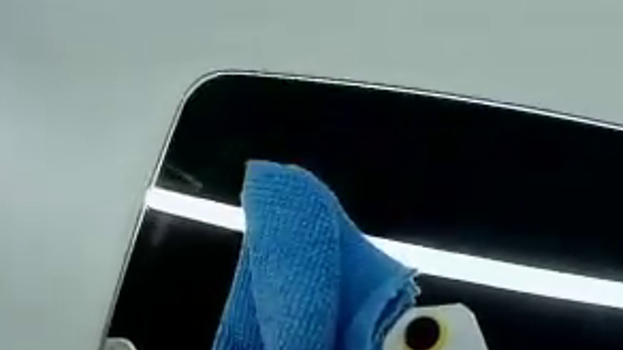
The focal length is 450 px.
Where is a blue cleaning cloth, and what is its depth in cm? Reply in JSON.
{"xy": [316, 299], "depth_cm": 10.8}
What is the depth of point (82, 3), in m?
0.244
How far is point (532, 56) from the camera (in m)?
0.147
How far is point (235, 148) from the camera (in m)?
0.167
